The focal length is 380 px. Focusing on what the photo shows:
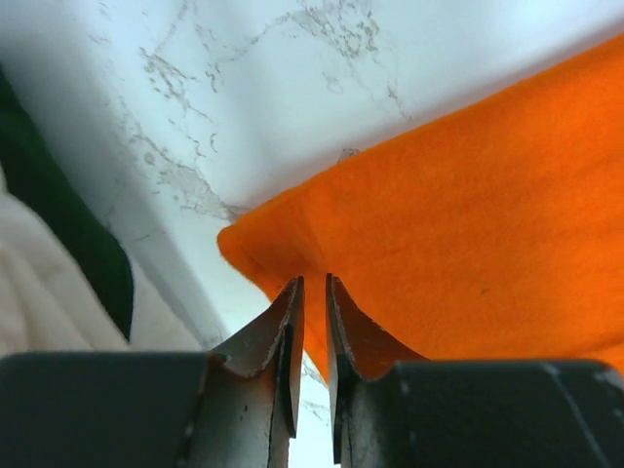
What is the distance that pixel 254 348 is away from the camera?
8.1 cm

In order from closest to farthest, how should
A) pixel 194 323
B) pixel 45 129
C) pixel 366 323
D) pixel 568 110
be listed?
pixel 366 323 → pixel 568 110 → pixel 45 129 → pixel 194 323

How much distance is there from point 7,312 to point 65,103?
8.1cm

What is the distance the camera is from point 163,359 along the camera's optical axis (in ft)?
0.110

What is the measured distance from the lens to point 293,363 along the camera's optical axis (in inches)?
4.00

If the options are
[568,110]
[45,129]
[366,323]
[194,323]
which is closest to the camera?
[366,323]

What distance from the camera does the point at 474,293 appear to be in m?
0.152

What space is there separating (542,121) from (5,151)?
0.175 metres

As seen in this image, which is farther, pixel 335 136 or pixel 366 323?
pixel 335 136

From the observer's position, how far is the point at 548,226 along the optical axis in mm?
141

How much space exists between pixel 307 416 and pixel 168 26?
7.50 inches

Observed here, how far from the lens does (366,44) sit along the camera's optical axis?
0.414 feet

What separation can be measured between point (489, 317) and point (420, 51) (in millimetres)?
106

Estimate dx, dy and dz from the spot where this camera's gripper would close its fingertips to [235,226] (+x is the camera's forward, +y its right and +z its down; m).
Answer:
(0.003, -0.031, -0.022)

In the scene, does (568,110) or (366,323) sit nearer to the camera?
(366,323)

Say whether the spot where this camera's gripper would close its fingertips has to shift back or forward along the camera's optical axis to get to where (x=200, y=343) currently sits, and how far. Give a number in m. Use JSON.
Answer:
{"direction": "forward", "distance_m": 0.040}

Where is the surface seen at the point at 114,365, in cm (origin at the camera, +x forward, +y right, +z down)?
(3.3, -1.8, 1.1)

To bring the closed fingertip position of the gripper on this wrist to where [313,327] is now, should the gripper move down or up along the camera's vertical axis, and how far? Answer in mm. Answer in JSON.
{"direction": "down", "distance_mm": 22}

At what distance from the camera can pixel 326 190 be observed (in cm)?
14.3

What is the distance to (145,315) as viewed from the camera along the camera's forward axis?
0.152 metres

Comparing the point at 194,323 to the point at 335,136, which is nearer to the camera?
the point at 335,136

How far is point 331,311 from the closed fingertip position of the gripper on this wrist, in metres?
0.028

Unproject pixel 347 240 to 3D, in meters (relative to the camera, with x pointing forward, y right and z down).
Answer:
(0.148, 0.012, 0.002)

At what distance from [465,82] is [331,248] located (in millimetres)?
75

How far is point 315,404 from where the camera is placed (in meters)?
0.199

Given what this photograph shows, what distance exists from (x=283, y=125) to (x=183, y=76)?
0.129 ft

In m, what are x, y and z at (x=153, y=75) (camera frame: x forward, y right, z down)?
(0.138, -0.060, -0.058)
